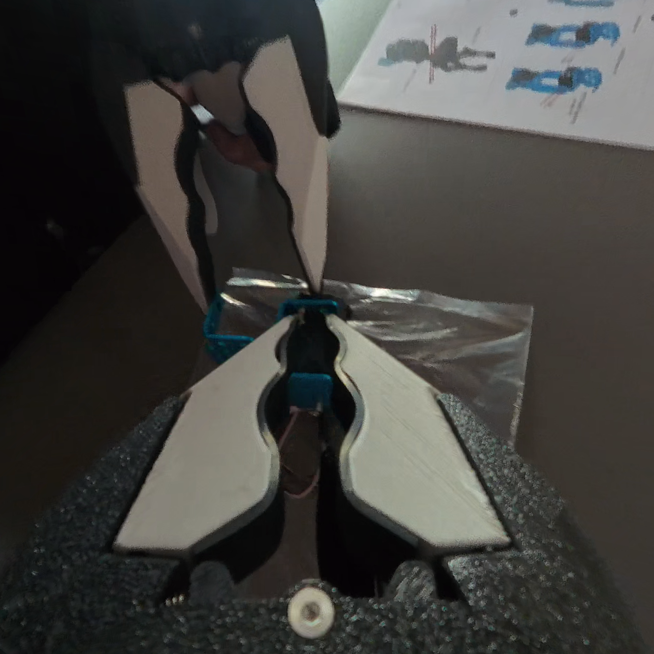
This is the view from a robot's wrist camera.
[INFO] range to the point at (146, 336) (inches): 9.8
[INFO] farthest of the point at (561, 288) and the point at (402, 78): point at (402, 78)
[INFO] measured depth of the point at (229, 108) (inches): 7.9
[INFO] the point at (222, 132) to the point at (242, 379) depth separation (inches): 5.0
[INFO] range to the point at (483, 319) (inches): 8.4
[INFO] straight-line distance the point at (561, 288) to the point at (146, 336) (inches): 9.5
